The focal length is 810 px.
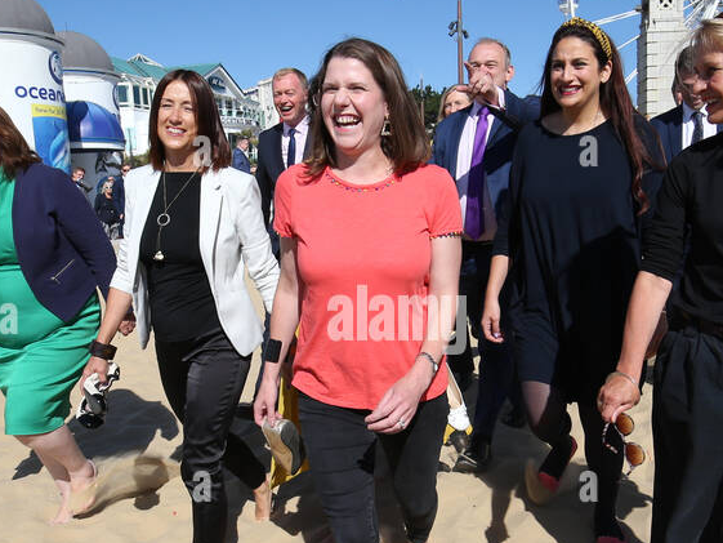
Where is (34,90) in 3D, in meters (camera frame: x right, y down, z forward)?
(-6.39, -3.45, 16.84)

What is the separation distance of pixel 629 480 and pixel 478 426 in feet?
2.68

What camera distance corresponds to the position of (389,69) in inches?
103

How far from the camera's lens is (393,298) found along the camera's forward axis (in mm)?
2482

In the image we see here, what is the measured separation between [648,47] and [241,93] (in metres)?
59.3

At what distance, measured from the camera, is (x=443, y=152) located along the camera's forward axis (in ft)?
15.2

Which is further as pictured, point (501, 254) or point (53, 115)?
point (53, 115)

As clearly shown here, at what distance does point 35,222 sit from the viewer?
147 inches

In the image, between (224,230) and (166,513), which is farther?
(166,513)

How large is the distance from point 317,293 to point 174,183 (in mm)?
1159

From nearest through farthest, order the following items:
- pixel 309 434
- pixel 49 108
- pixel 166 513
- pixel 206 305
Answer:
1. pixel 309 434
2. pixel 206 305
3. pixel 166 513
4. pixel 49 108

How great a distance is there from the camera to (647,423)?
4.86 metres

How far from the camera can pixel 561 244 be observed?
10.2 feet

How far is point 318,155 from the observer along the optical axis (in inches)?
106

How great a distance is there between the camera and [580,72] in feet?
9.96

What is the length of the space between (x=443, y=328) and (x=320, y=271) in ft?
1.47

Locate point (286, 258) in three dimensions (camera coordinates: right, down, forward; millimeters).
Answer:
(-241, -34, 2709)

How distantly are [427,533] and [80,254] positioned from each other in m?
2.12

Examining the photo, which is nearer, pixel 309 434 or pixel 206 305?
pixel 309 434

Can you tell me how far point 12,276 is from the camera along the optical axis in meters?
3.80

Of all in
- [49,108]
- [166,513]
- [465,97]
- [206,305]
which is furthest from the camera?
[49,108]

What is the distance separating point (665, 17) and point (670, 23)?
0.17 meters

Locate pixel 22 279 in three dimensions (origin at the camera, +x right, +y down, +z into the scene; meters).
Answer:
(-1.54, 0.05, 3.80)
